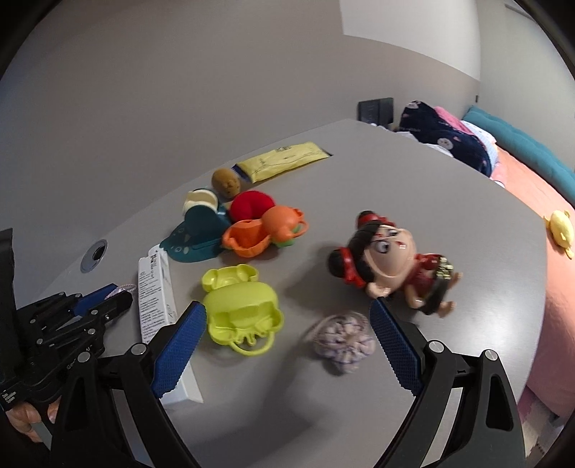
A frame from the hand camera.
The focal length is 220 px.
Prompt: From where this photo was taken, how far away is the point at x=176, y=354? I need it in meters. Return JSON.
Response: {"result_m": 0.074}

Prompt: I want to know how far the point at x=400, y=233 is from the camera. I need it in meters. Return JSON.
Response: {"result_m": 0.143}

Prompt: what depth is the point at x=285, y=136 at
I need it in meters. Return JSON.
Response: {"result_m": 0.402}

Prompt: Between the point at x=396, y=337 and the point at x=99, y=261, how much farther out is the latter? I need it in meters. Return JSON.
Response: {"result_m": 0.155}

